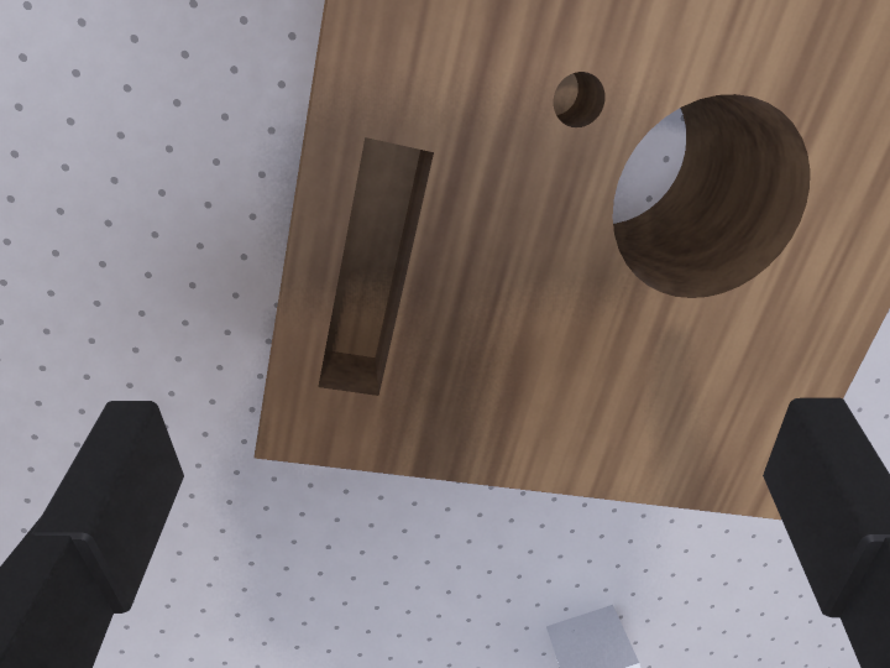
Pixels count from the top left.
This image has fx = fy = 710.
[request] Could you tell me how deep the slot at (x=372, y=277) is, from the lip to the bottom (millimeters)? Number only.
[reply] 19
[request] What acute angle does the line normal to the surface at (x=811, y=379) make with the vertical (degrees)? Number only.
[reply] 0
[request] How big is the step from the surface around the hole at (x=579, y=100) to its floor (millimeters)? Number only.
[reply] 17
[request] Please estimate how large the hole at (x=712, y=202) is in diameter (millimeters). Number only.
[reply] 42
